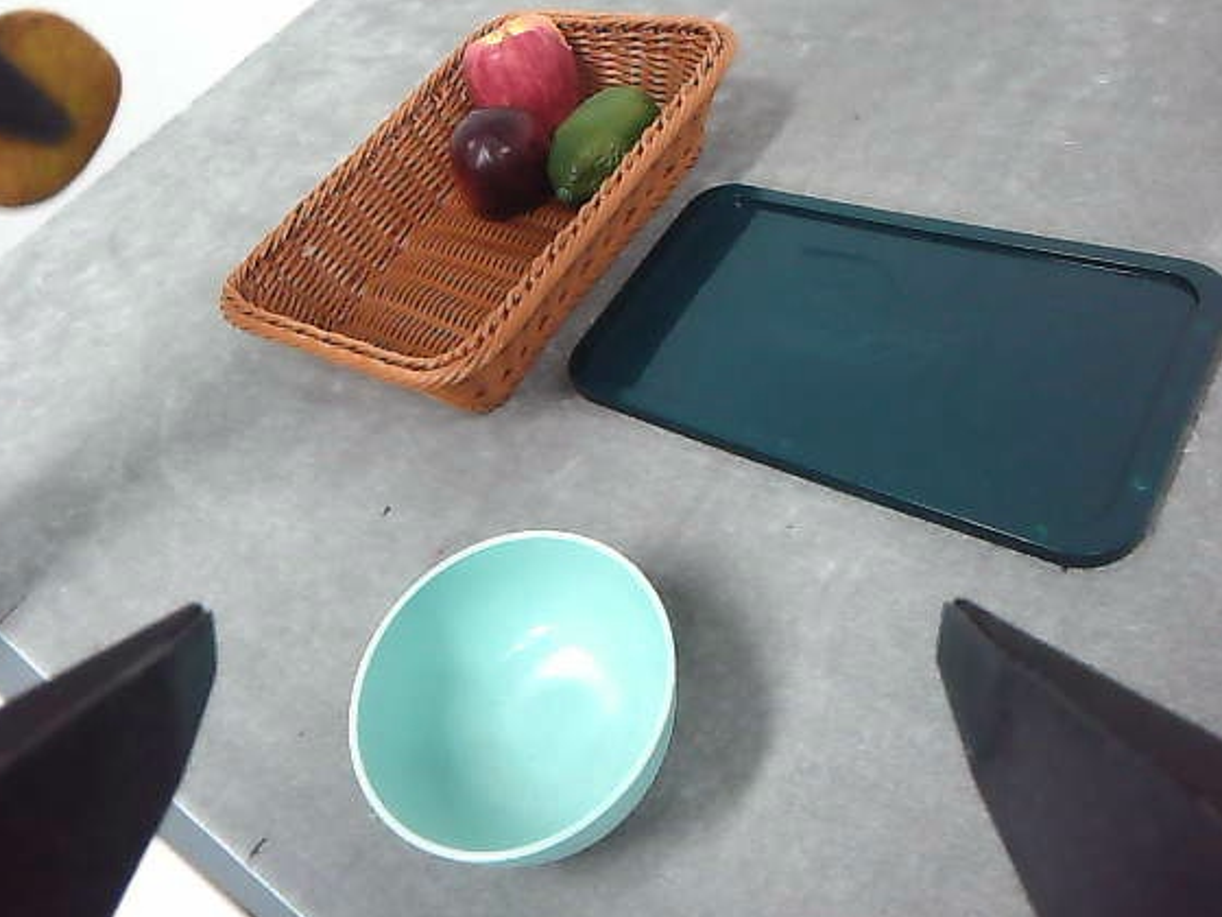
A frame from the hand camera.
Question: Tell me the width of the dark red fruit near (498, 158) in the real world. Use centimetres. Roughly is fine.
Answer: 5

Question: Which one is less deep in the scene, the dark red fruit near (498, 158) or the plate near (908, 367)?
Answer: plate

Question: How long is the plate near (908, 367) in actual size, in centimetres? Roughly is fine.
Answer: 27

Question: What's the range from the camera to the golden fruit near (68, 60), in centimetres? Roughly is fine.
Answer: 31

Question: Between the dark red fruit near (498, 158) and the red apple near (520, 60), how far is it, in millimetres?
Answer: 72

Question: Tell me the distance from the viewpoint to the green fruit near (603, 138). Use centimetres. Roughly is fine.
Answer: 53

